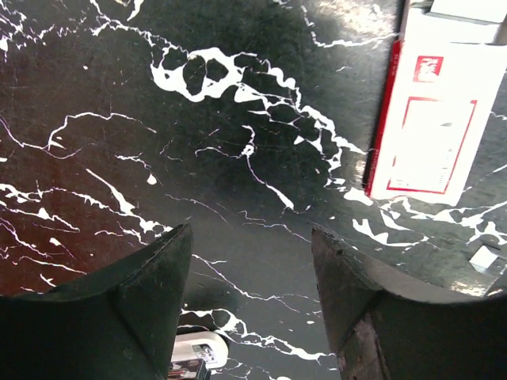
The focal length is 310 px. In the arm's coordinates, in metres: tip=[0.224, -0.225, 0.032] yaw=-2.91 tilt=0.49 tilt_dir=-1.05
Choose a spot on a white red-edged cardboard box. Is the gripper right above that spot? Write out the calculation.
White red-edged cardboard box: pixel (442, 85)
Going straight down, the gripper lands at: (257, 211)
Error right in the image ≈ 0.075 m
Error up in the image ≈ 0.069 m
Image right, in the arm's axes = (cos(yaw), sin(yaw)) = (cos(-2.91), sin(-2.91)) = (-0.973, -0.230)
Image up, in the arm's axes = (-sin(yaw), cos(yaw)) = (0.230, -0.973)
Move = error right × image right + error up × image up = 0.075 × (-0.973, -0.230) + 0.069 × (0.230, -0.973) = (-0.057, -0.084) m
Goal = tip + move = (0.224, -0.225) + (-0.057, -0.084) = (0.167, -0.309) m
Distance to move = √((-0.057)² + (-0.084)²) = 0.102 m
Lined up (within 0.02 m)? 0.102 ≥ 0.02, so no
